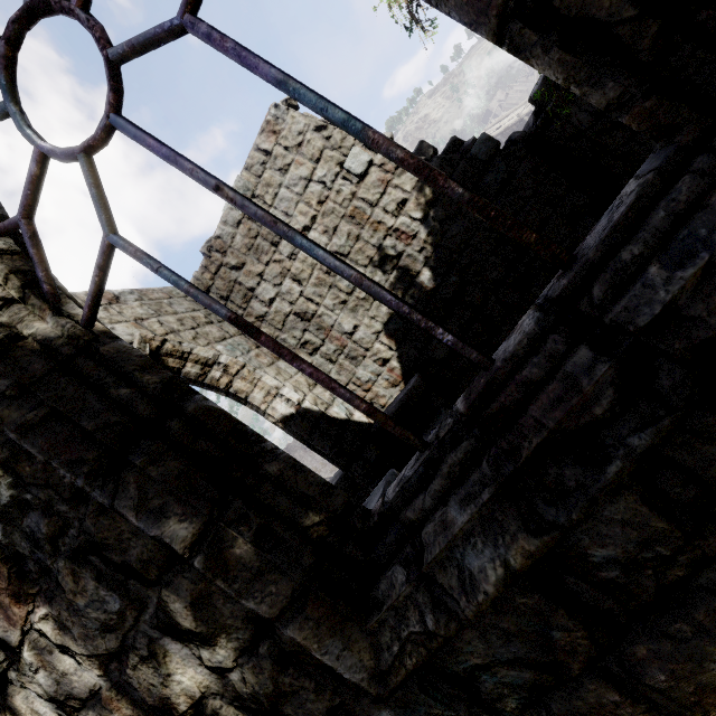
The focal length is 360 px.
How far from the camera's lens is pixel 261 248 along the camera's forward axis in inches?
265

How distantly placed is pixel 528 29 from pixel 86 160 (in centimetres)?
141

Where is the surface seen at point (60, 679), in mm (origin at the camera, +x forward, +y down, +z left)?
(1627, 1462, 1350)

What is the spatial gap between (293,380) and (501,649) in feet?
17.2

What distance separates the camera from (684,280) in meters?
0.77

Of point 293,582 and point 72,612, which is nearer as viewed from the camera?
point 293,582

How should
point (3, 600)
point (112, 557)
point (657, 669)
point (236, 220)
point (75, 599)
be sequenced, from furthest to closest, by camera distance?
point (236, 220) > point (3, 600) > point (75, 599) > point (112, 557) > point (657, 669)

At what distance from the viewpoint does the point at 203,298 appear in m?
1.26

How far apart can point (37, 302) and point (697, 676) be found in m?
2.46

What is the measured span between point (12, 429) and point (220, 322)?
5.46m

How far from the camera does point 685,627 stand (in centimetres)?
98

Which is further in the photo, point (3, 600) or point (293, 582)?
point (3, 600)

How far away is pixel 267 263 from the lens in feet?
22.2

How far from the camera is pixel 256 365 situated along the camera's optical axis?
586cm

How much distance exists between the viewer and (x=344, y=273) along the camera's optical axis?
114cm

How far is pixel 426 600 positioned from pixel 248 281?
21.8ft

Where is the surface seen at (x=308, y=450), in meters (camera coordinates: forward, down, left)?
(49.84, 12.85, 6.93)

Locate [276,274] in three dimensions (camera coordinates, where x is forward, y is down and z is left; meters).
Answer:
(6.78, -1.58, 1.54)

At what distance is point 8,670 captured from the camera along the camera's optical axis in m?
1.70

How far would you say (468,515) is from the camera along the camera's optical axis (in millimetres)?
1002

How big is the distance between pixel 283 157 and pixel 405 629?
272 inches

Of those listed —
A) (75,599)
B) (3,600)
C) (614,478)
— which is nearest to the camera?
(614,478)

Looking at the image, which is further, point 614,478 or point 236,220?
point 236,220
